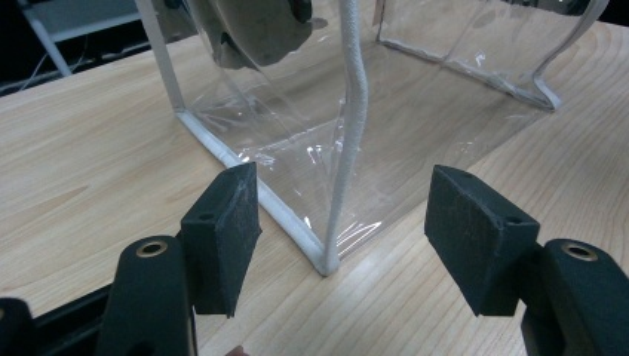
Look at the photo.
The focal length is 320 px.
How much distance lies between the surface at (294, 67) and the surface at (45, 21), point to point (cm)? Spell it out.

one hundred fifty-nine centimetres

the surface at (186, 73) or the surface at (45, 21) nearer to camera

the surface at (186, 73)

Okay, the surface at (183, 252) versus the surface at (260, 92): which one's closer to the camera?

the surface at (183, 252)

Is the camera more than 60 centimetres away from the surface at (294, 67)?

no

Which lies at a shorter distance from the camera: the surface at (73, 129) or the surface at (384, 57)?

the surface at (73, 129)

